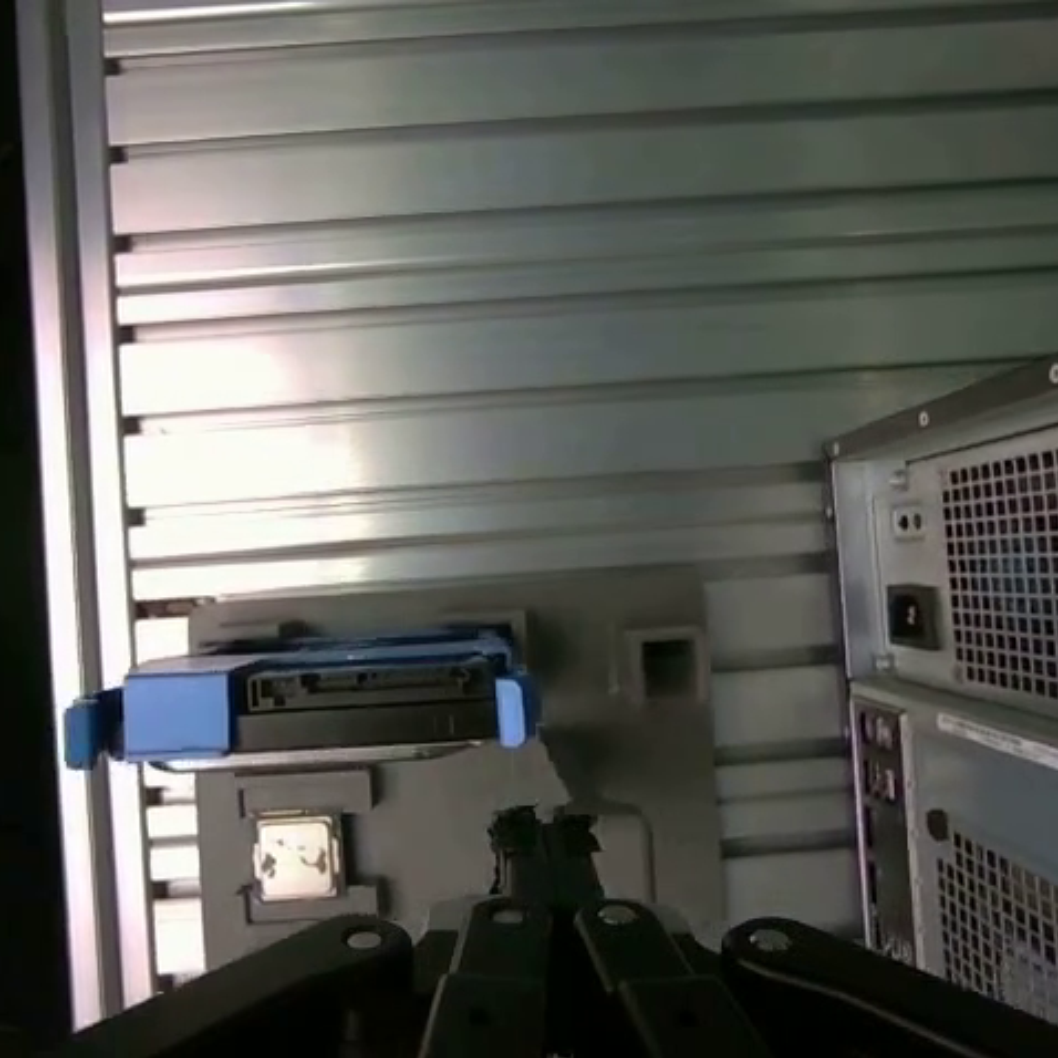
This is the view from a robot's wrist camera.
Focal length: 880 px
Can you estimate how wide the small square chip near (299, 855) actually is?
3.5 centimeters

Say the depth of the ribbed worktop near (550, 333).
37.5 centimeters

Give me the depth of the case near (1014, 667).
27.3 centimeters

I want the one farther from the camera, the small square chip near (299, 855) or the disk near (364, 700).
The small square chip

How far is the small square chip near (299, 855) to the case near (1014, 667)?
26.5 centimeters

